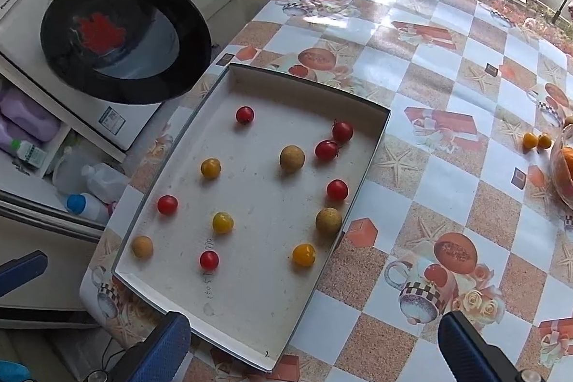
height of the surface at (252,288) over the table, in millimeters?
~0 mm

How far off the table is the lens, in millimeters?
~298 mm

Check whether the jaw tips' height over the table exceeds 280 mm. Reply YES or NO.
NO

